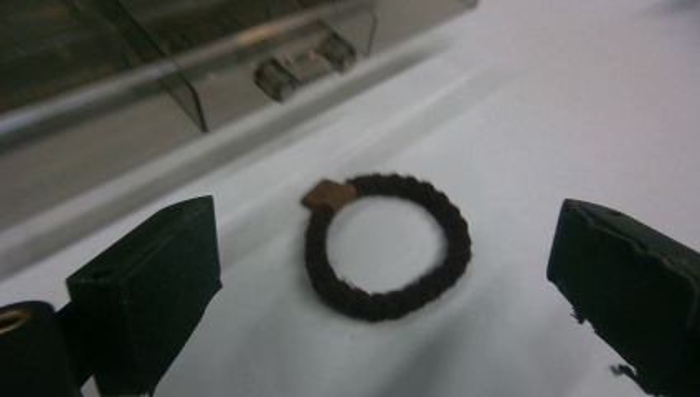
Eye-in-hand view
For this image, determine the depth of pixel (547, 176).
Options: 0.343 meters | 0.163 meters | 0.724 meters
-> 0.163 meters
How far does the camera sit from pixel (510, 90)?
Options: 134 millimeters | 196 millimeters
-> 196 millimeters
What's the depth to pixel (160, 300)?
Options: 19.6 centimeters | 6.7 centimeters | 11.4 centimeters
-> 6.7 centimeters
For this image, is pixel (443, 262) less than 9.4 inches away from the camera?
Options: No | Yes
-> Yes
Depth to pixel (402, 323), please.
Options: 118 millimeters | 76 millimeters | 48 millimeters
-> 118 millimeters
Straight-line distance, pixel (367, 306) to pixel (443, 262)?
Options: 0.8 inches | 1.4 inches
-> 1.4 inches
